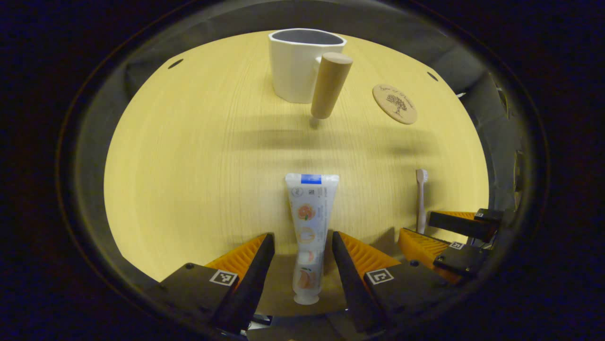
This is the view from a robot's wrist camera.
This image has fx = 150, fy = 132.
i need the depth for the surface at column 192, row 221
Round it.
~13 cm
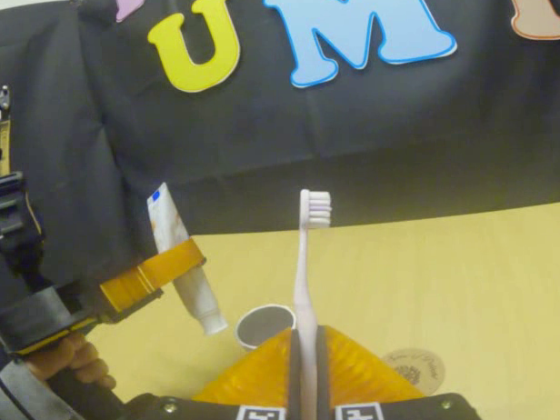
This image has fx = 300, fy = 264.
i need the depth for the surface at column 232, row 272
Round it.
~68 cm
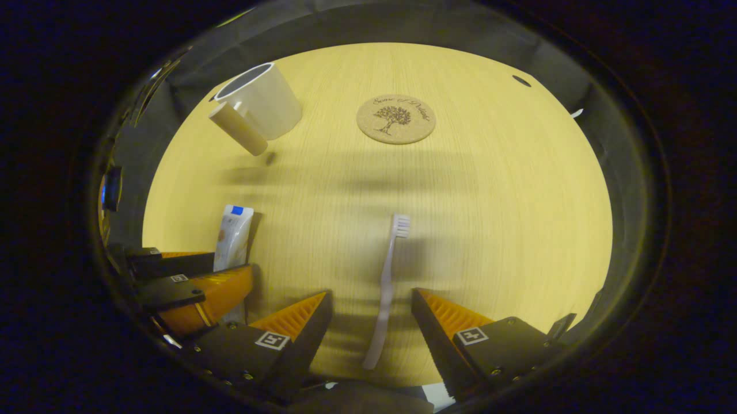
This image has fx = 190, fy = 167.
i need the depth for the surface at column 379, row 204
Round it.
~18 cm
